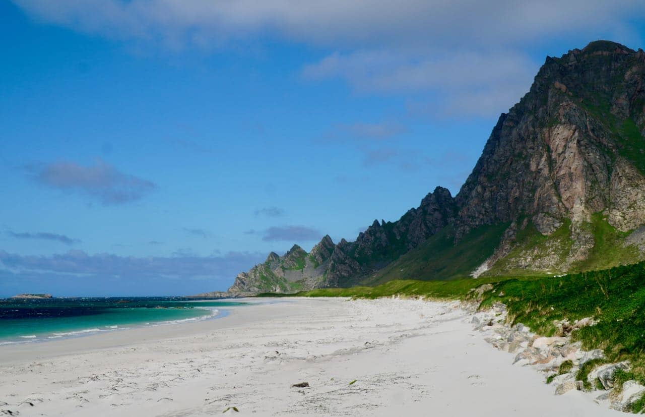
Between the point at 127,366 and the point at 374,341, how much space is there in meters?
14.4

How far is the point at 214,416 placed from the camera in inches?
512

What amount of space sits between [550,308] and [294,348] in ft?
47.0

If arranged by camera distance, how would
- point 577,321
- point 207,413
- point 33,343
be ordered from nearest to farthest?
1. point 207,413
2. point 577,321
3. point 33,343

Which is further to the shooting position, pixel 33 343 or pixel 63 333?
pixel 63 333

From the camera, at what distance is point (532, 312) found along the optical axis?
77.3ft

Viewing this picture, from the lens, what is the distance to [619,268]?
987 inches

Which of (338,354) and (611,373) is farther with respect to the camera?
(338,354)

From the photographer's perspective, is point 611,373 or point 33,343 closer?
point 611,373

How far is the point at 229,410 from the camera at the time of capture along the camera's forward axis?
1324 centimetres

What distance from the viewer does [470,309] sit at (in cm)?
4600

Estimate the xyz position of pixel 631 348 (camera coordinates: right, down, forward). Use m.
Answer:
(8.37, 3.79, 12.02)

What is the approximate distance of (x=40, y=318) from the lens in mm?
79500

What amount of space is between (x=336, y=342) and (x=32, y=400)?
700 inches

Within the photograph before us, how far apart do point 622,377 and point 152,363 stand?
2127cm

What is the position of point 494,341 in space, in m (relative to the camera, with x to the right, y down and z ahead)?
(8.14, 6.31, 21.06)

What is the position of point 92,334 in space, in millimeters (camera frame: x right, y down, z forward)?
(-23926, 13051, 46188)

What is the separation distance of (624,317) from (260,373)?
14.1 meters

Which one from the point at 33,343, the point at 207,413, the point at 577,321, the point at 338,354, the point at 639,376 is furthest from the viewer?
the point at 33,343

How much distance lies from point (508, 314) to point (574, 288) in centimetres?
446

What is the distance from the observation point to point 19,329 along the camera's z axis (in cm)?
5397

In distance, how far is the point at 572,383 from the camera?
11.6m

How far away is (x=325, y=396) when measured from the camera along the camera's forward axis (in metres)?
14.3
